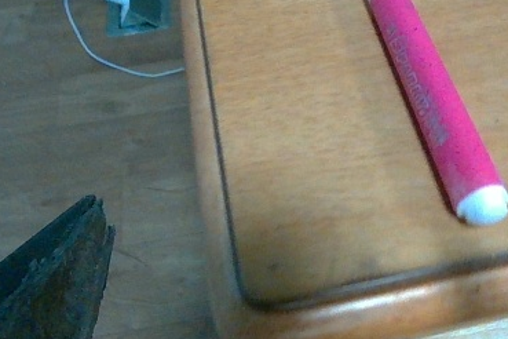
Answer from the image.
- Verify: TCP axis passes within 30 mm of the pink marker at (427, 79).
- No
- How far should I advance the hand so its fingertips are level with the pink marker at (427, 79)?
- Approximately 85 mm
